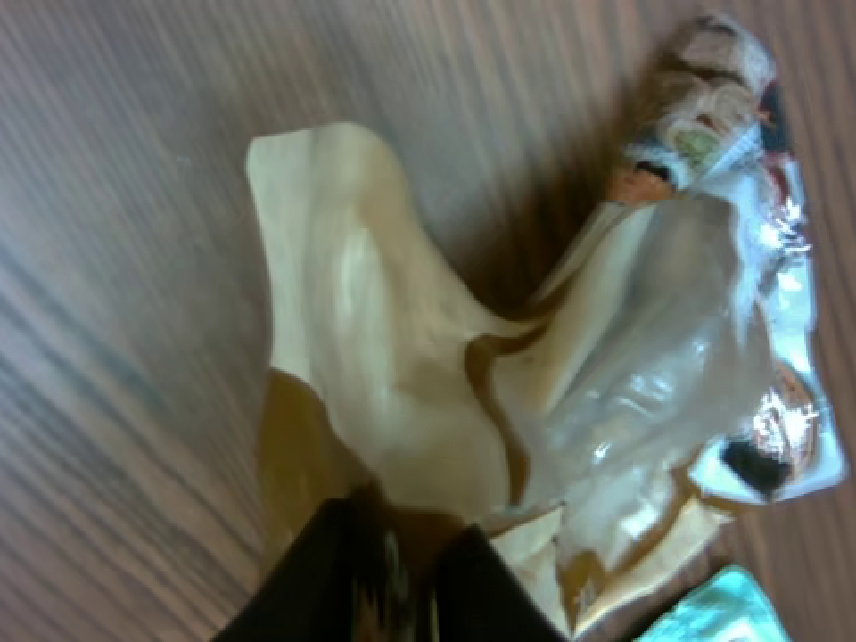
How far across, left or right, is the teal packet from the jaws? Round it.
=> 12 cm to the right
For the tool to point directly at the teal packet, does it move up or down in the camera picture?
=> down
Distance the end effector must still advance to come level with the teal packet? Round it.
=> 8 cm
